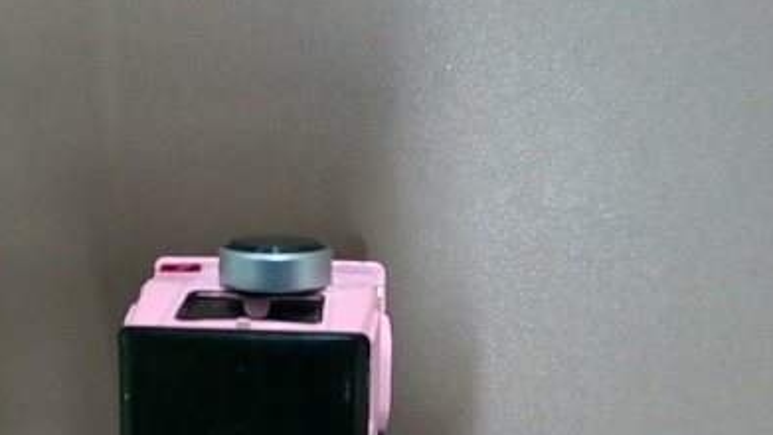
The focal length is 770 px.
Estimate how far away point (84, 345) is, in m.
0.18
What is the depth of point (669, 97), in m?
0.16
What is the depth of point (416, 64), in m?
0.17
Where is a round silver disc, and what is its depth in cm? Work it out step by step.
Location: (256, 263)
Edge pixels: (220, 265), (331, 265)
Span in the image = 331 - 220 = 111 px
Real span ≈ 2.0 cm
Distance from the camera = focal length × real span / span in the image = 770 × 2.0 / 111 = 13.9 cm
